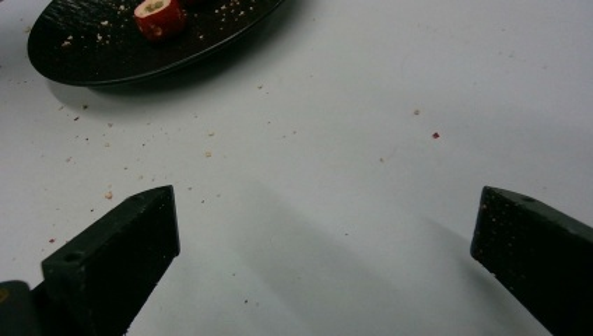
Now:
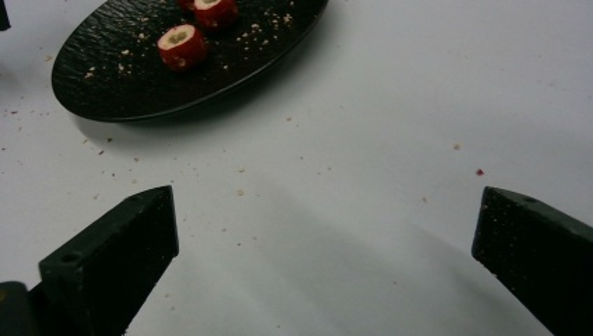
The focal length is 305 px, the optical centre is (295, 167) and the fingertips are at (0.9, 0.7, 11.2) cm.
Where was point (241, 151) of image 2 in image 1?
[212, 117]
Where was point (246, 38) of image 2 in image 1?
[224, 10]
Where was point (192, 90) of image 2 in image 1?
[166, 57]
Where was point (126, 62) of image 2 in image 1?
[105, 32]
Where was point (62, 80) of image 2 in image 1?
[38, 47]
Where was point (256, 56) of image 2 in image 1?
[231, 26]
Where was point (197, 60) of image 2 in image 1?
[174, 31]
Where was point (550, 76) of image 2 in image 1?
[511, 48]
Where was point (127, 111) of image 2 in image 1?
[102, 76]
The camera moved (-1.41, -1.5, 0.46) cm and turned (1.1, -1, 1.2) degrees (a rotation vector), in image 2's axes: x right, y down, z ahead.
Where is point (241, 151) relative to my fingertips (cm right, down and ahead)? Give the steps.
In image 1: (212, 117)
Lens distortion: small
With the camera's turn undone = (212, 117) rotated by (-1.1, 1, -1.2) degrees = (217, 125)
Parallax in y = 125 - 151 = -26 px
Pixels from centre = 125 - 167 = -42 px
Depth = (focal length · move down - pixels from centre · move ahead) / parallax = (305 · (-1.5) - (-42) · 0.46) / (-26) = (-457.5 - (-19.32)) / (-26) = -438.18 / (-26) = 16.9 cm
Right of the camera = (x - centre x) · depth / focal length = (241 - 295) · 16.9 / 305 = -3.0 cm
Down from the camera = (y - centre y) · depth / focal length = (151 - 167) · 16.9 / 305 = -0.9 cm
Offset = (right, down, depth) - fingertips = (-3.0, -0.9, 16.9) - (0.9, 0.7, 11.2) = (-3.9, -1.6, 5.7) cm
Between the fingers? no
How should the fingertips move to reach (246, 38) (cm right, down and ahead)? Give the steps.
In image 1: (224, 10)
Lens distortion: small
With the camera's turn undone = (224, 10) rotated by (-1.1, 1, -1.2) degrees = (227, 19)
Parallax in x = 227 - 246 = -19 px
Pixels from centre = 227 - 295 = -68 px
Depth = (focal length · move right - pixels from centre · move ahead) / parallax = (305 · (-1.41) - (-68) · 0.46) / (-19) = (-430.05 - (-31.28)) / (-19) = -398.77 / (-19) = 21.0 cm
Right of the camera = (x - centre x) · depth / focal length = (246 - 295) · 21.0 / 305 = -3.4 cm
Down from the camera = (y - centre y) · depth / focal length = (38 - 167) · 21.0 / 305 = -8.9 cm
Offset = (right, down, depth) - fingertips = (-3.4, -8.9, 21.0) - (0.9, 0.7, 11.2) = (-4.3, -9.6, 9.8) cm
Between the fingers? no
